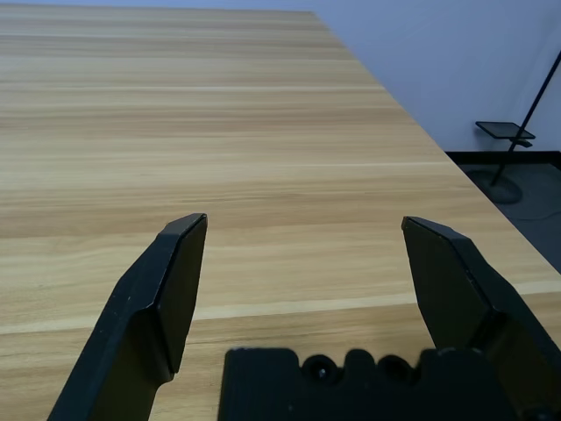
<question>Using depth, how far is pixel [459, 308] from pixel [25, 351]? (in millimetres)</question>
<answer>Close to 222 millimetres.</answer>
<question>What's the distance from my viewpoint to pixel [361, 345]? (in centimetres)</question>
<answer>Pixel [361, 345] sits about 21.3 centimetres away.</answer>
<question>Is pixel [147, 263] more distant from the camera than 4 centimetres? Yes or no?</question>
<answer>yes</answer>
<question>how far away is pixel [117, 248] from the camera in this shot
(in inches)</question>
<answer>About 10.2 inches.</answer>
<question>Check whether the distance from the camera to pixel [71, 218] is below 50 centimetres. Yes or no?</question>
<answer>yes</answer>
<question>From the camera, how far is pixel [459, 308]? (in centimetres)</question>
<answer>9.0 centimetres.</answer>
